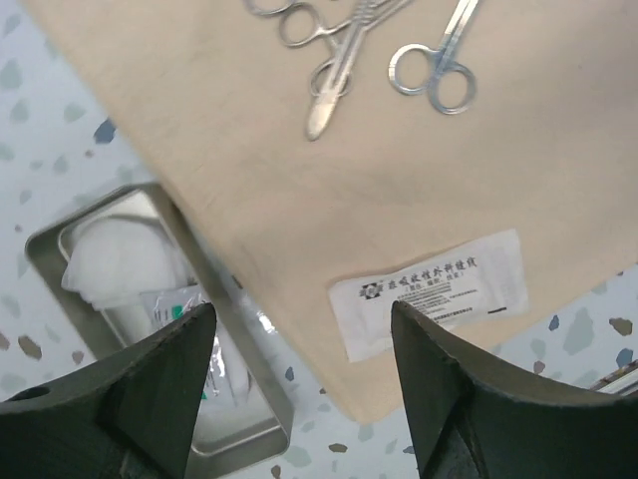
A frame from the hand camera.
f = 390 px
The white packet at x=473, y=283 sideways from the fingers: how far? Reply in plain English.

Maybe 10.5 centimeters right.

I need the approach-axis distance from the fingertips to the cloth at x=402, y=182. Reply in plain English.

Close to 11.0 centimeters.

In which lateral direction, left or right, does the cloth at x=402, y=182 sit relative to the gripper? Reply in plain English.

Right, I think.

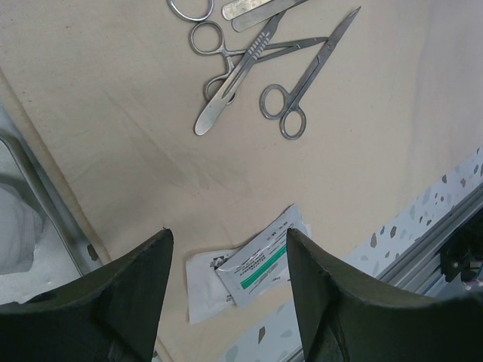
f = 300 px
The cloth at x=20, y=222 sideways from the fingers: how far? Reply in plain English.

Maybe 10.9 centimeters left.

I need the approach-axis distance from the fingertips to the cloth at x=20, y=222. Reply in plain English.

Close to 0.6 centimeters.

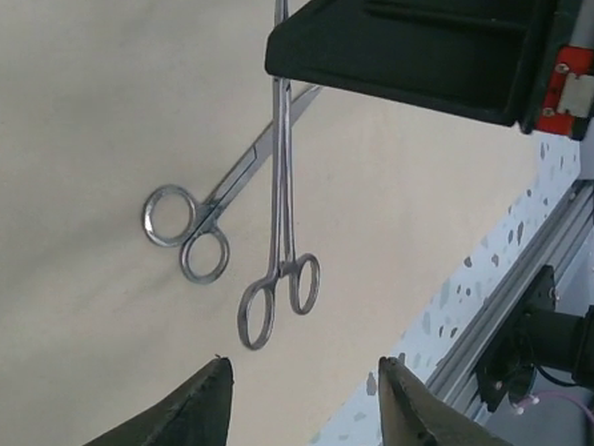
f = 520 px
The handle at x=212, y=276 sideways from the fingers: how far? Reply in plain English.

Maybe 5.1 centimeters left.

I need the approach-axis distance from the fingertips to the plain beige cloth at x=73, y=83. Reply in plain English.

Close to 10.5 centimeters.

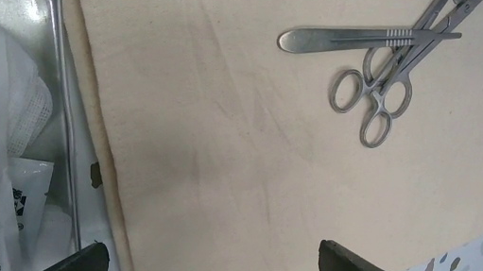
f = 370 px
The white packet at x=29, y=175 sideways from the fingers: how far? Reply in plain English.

Maybe 7.5 centimeters left.

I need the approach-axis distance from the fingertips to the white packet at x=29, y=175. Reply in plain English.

Close to 2.2 centimeters.

